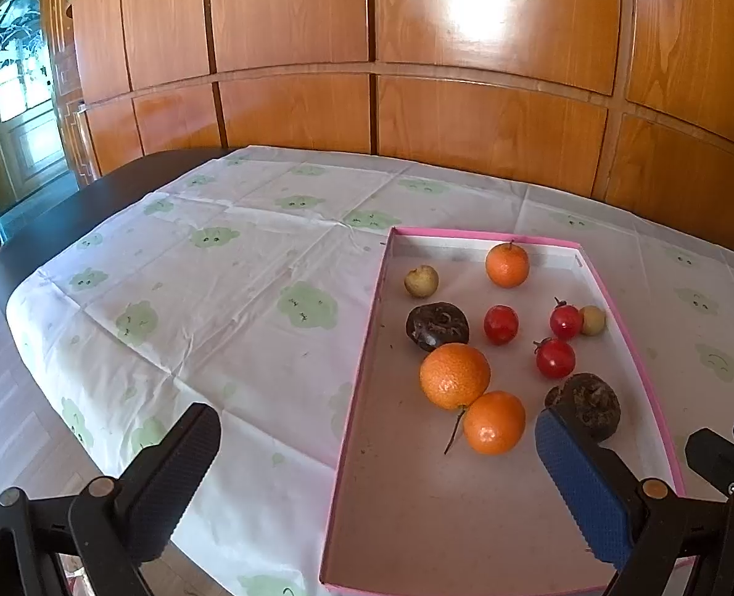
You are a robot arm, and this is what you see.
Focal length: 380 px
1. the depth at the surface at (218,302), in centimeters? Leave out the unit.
32.2
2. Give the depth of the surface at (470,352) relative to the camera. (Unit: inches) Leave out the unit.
8.2
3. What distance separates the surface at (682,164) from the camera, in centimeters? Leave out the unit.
38.8
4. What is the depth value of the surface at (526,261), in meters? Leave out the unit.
0.298
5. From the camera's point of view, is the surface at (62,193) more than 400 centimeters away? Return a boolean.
false
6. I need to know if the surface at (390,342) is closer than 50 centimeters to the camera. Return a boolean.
true
